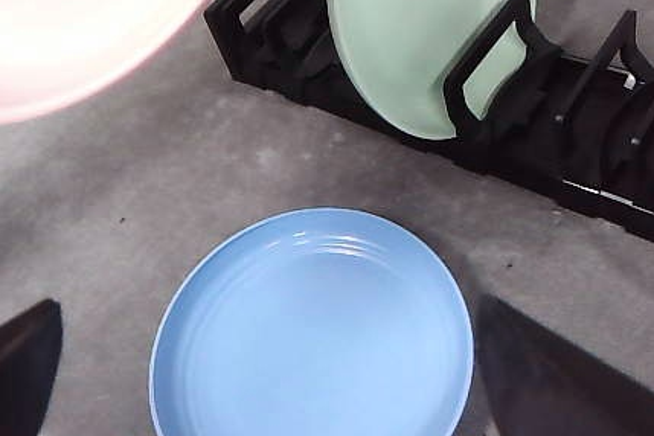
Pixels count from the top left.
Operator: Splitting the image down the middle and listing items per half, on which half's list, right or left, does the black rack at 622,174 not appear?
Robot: left
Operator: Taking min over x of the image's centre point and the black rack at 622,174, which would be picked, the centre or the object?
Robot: the centre
